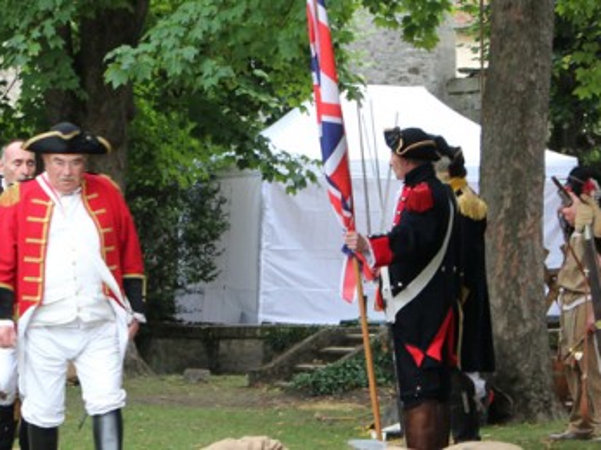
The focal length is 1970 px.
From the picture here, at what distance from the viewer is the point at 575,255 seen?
1327 cm

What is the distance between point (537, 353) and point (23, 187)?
6392 mm

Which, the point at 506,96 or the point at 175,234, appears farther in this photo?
the point at 175,234

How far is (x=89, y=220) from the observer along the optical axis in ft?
30.4

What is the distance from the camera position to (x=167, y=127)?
84.5ft

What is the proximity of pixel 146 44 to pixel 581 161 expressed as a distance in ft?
46.3

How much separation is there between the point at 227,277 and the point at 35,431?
19.3 m

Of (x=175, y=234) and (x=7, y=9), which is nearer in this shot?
(x=7, y=9)

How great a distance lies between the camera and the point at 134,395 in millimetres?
20656

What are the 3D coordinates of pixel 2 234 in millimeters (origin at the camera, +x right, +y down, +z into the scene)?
(-1411, 45, 9276)

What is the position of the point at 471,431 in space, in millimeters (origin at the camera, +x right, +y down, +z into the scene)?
(983, 1188, 11370)

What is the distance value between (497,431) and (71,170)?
5836mm

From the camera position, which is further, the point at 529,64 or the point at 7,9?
the point at 7,9

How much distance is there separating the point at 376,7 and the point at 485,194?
3.37m

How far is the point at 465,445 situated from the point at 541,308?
589 cm

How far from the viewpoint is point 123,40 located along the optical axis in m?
22.2

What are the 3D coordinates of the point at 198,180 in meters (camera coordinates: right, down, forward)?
(-1.45, -0.63, 27.96)

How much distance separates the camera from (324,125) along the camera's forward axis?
1029 cm

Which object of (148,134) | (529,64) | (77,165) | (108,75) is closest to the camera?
(77,165)

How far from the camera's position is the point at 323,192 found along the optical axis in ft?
89.7

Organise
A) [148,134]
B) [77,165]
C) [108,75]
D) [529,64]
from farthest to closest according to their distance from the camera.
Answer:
[148,134], [108,75], [529,64], [77,165]

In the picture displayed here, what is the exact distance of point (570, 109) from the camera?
30.6 meters

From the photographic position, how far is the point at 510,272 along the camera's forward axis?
14.6 metres
